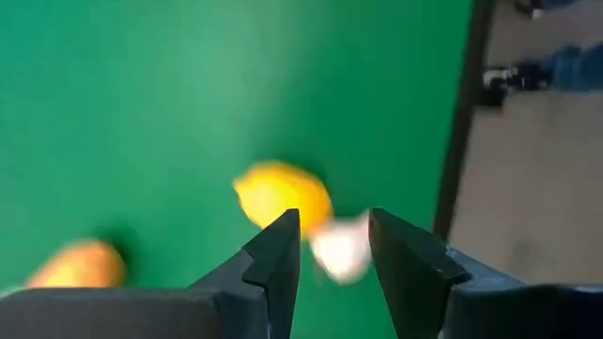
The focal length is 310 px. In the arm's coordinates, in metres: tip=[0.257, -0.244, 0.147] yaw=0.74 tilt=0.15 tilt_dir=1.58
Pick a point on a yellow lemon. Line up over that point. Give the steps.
Yellow lemon: pixel (282, 193)
Where the gripper would land: (299, 153)
Gap right in the picture: about -0.015 m
Gap up in the picture: about -0.021 m
Picture right, in the arm's axes = (cos(yaw), sin(yaw)) = (cos(0.74), sin(0.74)) = (0.738, 0.674)
Picture up, in the arm's axes = (-sin(yaw), cos(yaw)) = (-0.674, 0.738)
Move = gap right * picture right + gap up * picture up = -0.015 * (0.738, 0.674) + (-0.021) * (-0.674, 0.738) = (0.003, -0.026) m
Target = tip + move = (0.257, -0.244) + (0.003, -0.026) = (0.260, -0.270) m
Length of the move = sqrt(0.003^2 + (-0.026)^2) = 0.026 m
Already lined up (within 0.02 m)? 0.026 >= 0.02, so no
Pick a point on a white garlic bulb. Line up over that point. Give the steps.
White garlic bulb: pixel (341, 249)
Where the gripper would land: (299, 153)
Gap right in the picture: about 0.029 m
Gap up in the picture: about -0.069 m
Picture right, in the arm's axes = (cos(yaw), sin(yaw)) = (cos(0.74), sin(0.74)) = (0.738, 0.674)
Picture up, in the arm's axes = (-sin(yaw), cos(yaw)) = (-0.674, 0.738)
Move = gap right * picture right + gap up * picture up = 0.029 * (0.738, 0.674) + (-0.069) * (-0.674, 0.738) = (0.068, -0.031) m
Target = tip + move = (0.257, -0.244) + (0.068, -0.031) = (0.325, -0.275) m
Length of the move = sqrt(0.068^2 + (-0.031)^2) = 0.075 m
Already lined up (within 0.02 m)? 0.075 >= 0.02, so no
